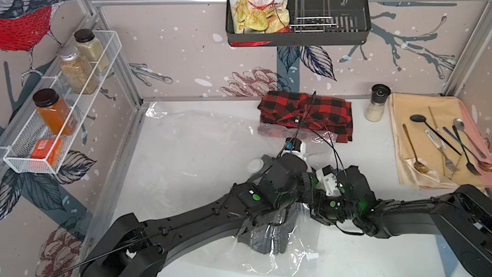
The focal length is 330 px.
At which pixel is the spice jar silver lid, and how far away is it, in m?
(79, 72), 0.769 m
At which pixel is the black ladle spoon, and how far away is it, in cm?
(417, 118), 115.6 cm
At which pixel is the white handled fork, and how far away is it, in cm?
(433, 138), 109.2 cm
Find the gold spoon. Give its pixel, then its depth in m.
(420, 167), 1.018 m
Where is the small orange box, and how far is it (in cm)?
(45, 148), 68.7 cm
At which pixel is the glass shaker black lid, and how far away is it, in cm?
(376, 109), 113.9 cm
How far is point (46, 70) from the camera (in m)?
0.803
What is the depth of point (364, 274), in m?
0.829
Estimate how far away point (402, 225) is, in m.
0.634
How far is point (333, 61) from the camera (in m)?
1.193
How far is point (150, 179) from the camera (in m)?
1.024
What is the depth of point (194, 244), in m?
0.505
